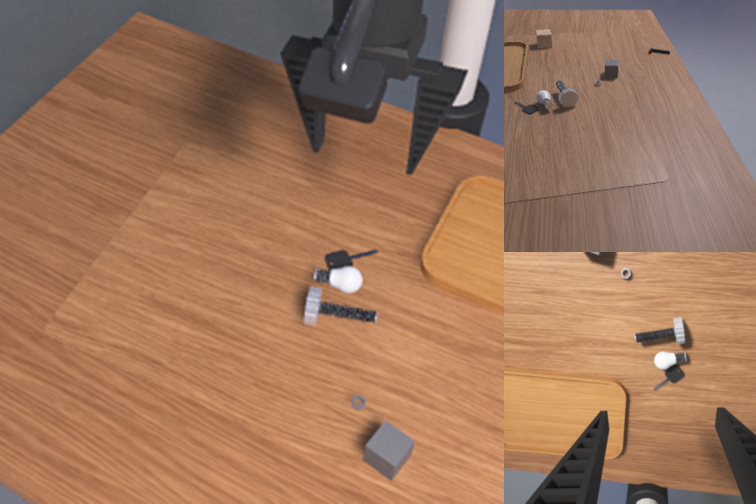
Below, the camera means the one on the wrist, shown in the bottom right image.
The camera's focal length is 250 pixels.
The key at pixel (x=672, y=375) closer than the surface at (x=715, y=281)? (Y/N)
N.

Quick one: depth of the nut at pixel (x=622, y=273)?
Roughly 34.5 centimeters.

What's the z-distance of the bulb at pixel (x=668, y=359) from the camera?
Its depth is about 37.1 centimeters.

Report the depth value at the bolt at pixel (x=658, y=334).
35.8 centimeters.

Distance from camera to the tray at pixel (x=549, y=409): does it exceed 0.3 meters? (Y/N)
Y.

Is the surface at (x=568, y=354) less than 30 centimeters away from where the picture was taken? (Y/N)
N.

